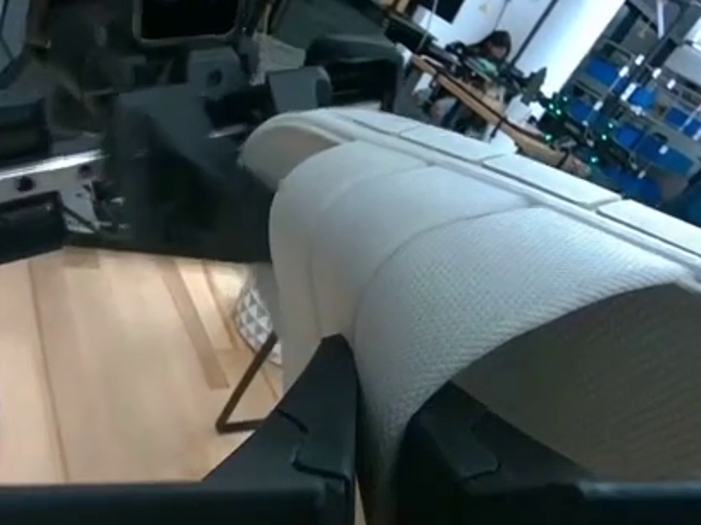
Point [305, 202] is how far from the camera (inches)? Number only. 5.0
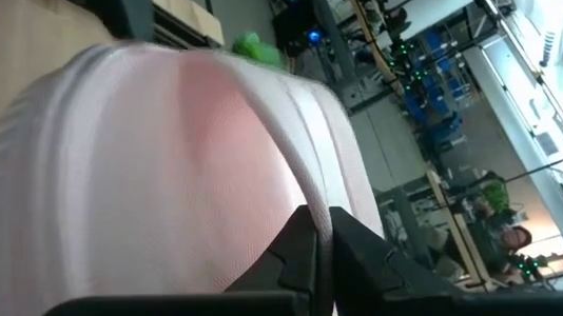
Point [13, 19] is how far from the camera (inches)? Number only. 14.6
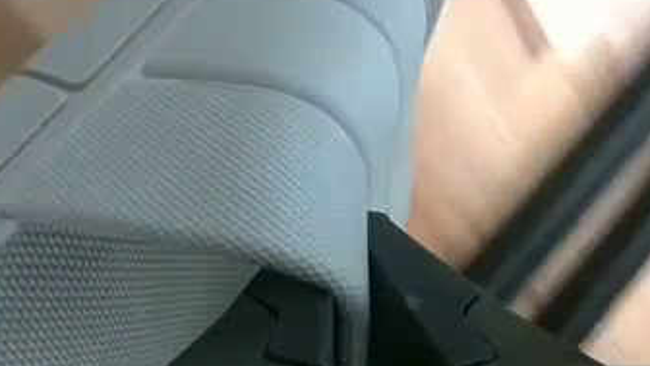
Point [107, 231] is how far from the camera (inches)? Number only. 3.6
